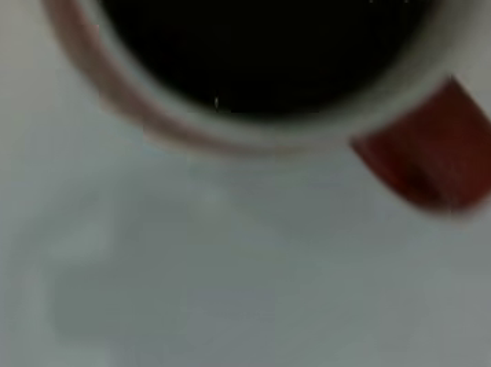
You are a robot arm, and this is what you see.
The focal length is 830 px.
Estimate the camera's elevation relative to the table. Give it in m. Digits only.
0.261
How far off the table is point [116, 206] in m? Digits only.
0.000
